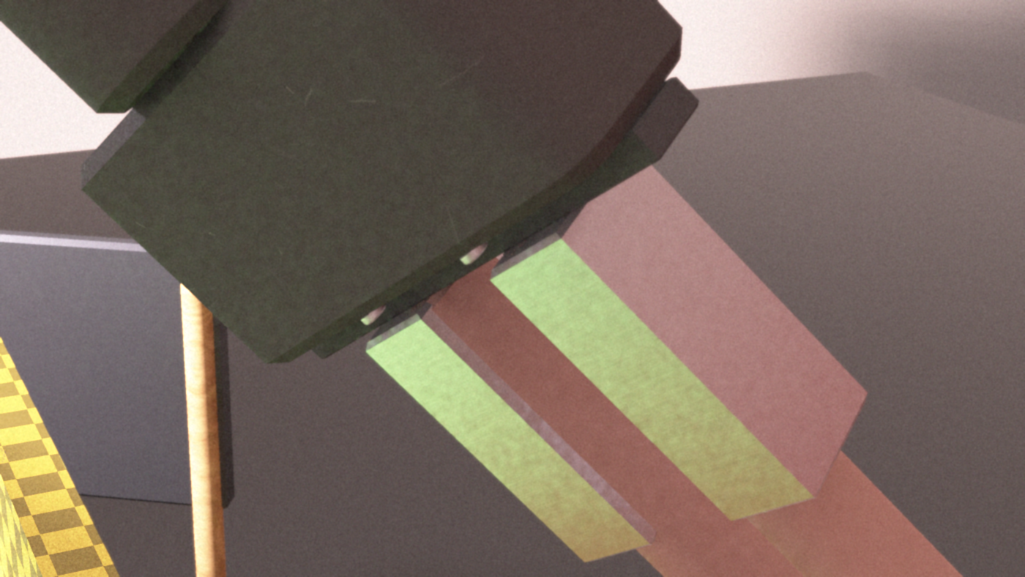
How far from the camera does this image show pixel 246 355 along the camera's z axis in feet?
11.039

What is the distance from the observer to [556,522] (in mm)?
301

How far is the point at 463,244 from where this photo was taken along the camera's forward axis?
245 millimetres

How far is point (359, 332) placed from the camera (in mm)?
300

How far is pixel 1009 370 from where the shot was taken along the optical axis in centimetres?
337.6

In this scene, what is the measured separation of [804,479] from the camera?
255 millimetres

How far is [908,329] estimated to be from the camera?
3.587 metres

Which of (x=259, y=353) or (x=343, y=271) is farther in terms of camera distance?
(x=259, y=353)

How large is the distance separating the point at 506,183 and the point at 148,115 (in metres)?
0.070

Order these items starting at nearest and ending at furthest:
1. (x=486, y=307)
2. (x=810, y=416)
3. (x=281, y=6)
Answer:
(x=281, y=6) → (x=810, y=416) → (x=486, y=307)

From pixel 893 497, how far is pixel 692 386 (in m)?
2.683

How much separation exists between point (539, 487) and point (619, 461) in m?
0.016

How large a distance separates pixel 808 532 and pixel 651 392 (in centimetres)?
3.8

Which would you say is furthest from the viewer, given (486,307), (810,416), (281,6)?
(486,307)

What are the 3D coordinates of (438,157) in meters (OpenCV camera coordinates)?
(-0.011, -0.019, 0.233)

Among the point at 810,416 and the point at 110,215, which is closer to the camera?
the point at 810,416

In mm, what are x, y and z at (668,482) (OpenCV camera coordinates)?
(29, 36, 295)

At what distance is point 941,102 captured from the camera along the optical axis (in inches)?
220.43

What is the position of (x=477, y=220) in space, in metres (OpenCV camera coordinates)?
(-0.005, -0.010, 0.238)

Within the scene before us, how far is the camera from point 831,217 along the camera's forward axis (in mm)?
4339

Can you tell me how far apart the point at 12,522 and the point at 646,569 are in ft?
7.027

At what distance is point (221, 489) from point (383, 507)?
125.2 cm
